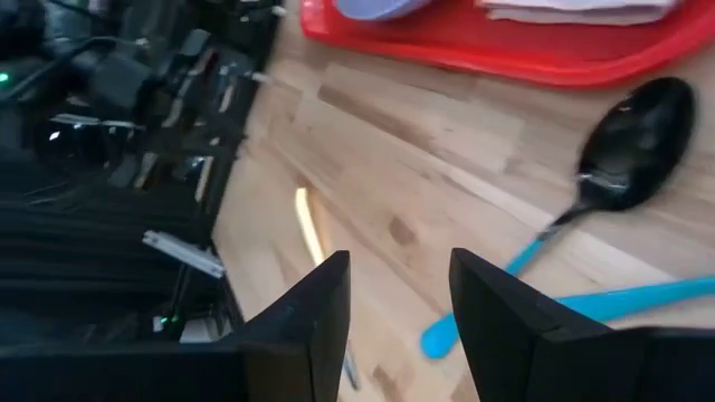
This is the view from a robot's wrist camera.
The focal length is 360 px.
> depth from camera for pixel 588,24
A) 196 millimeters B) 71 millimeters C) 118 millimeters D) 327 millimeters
A)
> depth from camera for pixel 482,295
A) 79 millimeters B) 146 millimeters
A)
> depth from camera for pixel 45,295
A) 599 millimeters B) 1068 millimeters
A)
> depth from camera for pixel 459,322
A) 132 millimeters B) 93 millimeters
B)
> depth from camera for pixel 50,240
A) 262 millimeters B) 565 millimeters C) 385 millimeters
B)
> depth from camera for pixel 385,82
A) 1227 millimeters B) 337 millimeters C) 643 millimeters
B)
